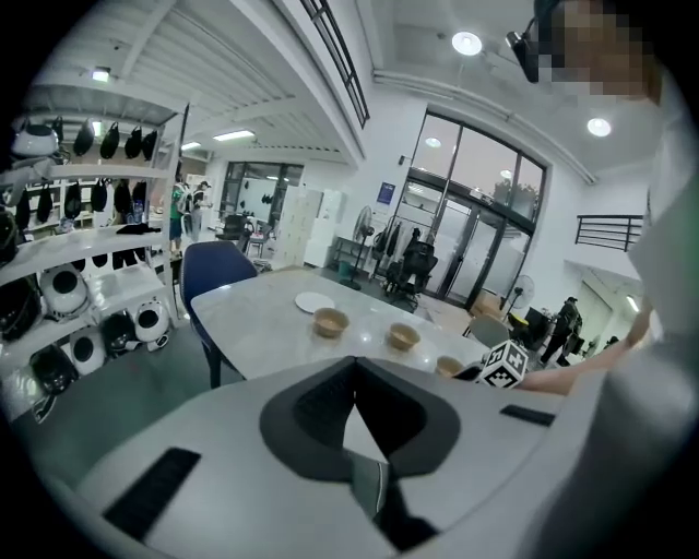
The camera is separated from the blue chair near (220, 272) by 0.72 metres.
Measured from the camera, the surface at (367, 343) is 0.52 metres away.
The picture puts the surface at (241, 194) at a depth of 4.35 metres.
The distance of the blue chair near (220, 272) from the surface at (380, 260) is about 3.21 metres.
